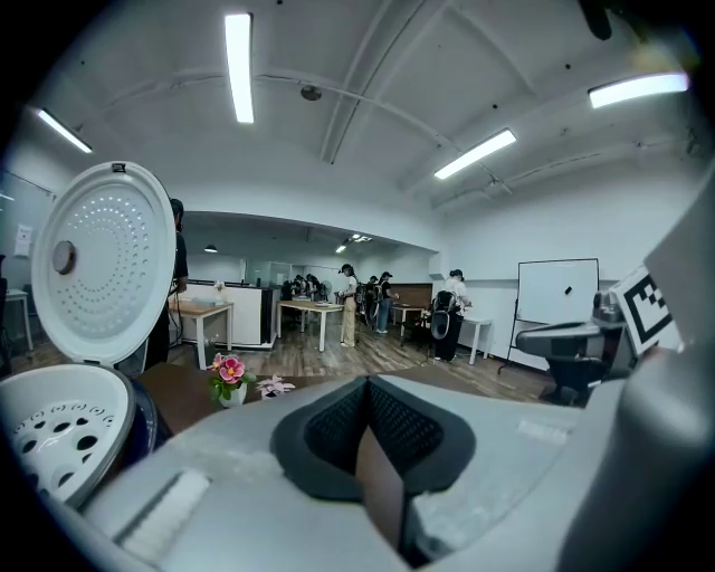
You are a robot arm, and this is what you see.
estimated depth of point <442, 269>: 3.57 m.
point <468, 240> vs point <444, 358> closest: Point <444, 358>.
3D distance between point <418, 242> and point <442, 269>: 0.84 m.
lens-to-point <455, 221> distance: 3.40 m.
